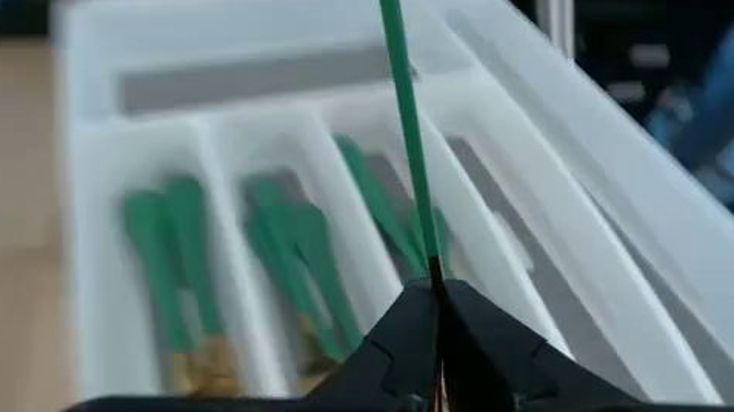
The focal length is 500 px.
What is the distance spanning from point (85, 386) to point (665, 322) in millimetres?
244

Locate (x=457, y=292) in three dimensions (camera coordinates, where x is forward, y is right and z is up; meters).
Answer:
(0.095, 0.017, -0.017)

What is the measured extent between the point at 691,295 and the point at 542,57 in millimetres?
182

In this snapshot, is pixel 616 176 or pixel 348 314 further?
pixel 616 176

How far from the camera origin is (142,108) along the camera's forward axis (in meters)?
0.32

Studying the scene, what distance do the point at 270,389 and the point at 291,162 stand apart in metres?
0.14

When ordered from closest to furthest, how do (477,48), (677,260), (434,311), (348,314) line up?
(434,311) → (348,314) → (677,260) → (477,48)

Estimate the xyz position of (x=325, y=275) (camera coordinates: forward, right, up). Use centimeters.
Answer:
(25.1, -2.1, -3.5)

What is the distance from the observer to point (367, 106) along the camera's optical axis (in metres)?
0.30

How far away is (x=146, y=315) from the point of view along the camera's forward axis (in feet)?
0.74

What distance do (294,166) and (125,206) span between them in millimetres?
93

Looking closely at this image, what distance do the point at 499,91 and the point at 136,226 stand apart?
0.739ft

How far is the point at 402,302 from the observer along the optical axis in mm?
91

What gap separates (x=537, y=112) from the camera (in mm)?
350

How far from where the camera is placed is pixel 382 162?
0.31 meters

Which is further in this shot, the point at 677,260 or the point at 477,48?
the point at 477,48

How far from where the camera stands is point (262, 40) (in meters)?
0.37

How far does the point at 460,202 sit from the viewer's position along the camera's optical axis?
26.6 centimetres

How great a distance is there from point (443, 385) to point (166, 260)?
0.19 meters

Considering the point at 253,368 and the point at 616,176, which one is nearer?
the point at 253,368

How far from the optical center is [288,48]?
0.38m

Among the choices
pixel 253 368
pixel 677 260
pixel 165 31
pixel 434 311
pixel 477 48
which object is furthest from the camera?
pixel 477 48

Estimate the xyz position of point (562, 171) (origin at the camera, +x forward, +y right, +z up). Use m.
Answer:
(0.278, 0.110, 0.019)
